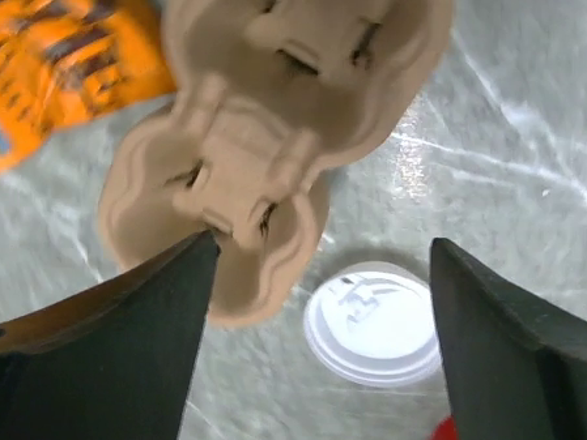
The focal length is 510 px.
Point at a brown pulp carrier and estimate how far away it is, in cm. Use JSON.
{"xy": [307, 21], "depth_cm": 23.7}
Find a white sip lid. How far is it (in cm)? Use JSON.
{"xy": [368, 321], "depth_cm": 33.4}
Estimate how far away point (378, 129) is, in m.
0.212
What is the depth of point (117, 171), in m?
0.247
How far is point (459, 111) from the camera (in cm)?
27.0
